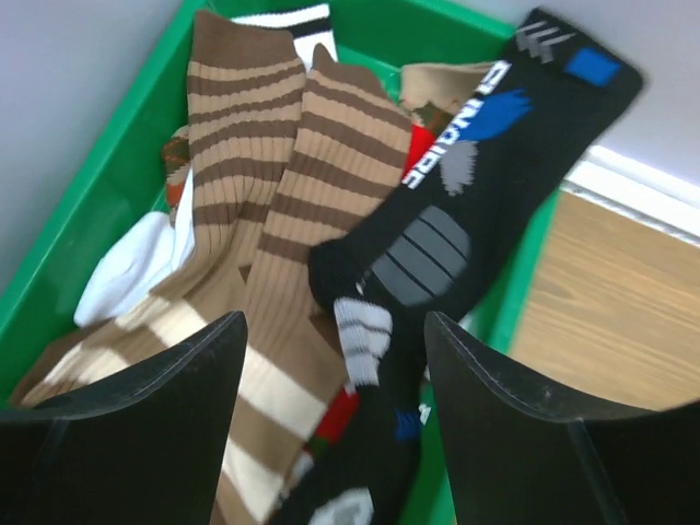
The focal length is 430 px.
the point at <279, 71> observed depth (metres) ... 0.260
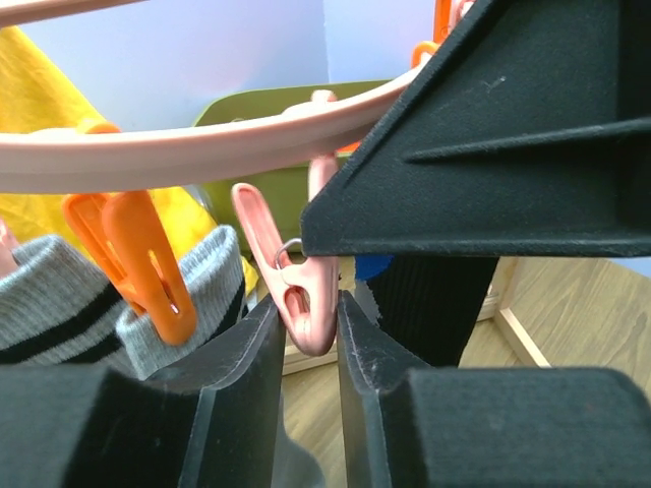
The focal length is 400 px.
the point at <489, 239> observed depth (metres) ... 0.090
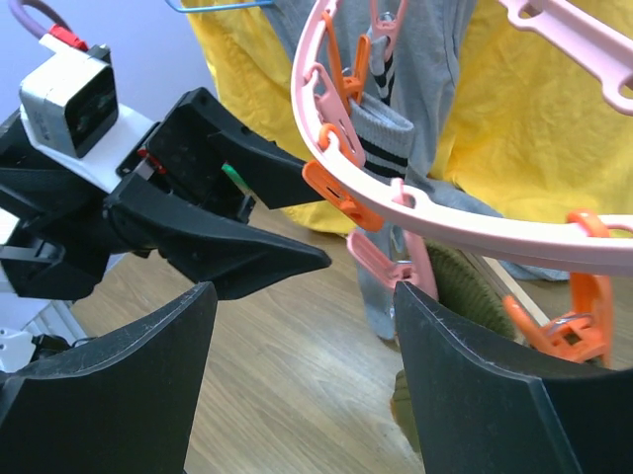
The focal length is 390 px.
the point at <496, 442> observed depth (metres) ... 0.064
